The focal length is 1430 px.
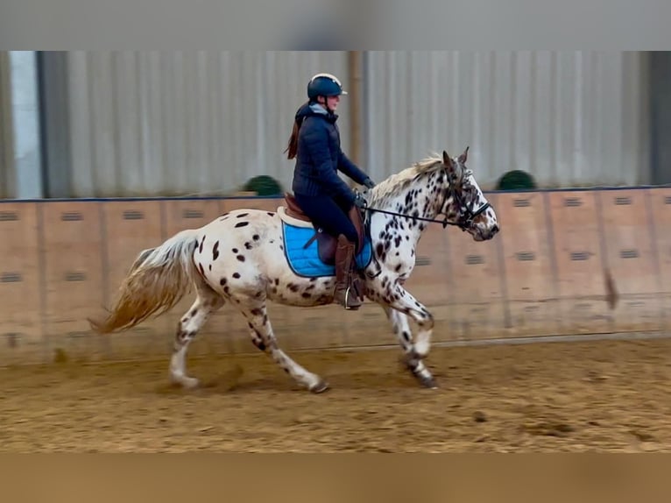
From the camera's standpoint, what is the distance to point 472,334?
13523mm

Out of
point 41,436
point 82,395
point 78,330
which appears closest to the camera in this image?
point 41,436

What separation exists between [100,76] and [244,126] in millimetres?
2077

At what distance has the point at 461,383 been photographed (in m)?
11.1

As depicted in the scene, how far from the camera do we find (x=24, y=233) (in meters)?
12.8

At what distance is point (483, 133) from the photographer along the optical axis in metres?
14.6

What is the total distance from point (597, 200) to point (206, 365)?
14.1ft

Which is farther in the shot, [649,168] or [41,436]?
[649,168]

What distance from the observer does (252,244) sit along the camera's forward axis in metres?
10.4

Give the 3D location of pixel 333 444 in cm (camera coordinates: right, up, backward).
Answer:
(-1, -116, -855)

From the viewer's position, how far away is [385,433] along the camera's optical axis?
29.3ft

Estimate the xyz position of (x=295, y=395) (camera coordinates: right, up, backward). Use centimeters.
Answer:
(-30, -108, -1066)

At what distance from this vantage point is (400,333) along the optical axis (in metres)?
11.0

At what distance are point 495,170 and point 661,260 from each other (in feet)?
6.51

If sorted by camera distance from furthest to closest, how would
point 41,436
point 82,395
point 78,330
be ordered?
point 78,330 → point 82,395 → point 41,436

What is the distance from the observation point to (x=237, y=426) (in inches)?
365

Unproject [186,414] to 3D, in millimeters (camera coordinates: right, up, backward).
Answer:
(-1029, -1125, -9820)

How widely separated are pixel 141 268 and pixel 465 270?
404cm

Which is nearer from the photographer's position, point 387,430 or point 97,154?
point 387,430

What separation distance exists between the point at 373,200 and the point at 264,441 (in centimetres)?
268

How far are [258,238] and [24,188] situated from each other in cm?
426

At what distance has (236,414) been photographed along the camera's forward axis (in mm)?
9758

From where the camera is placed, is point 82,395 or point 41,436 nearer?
point 41,436
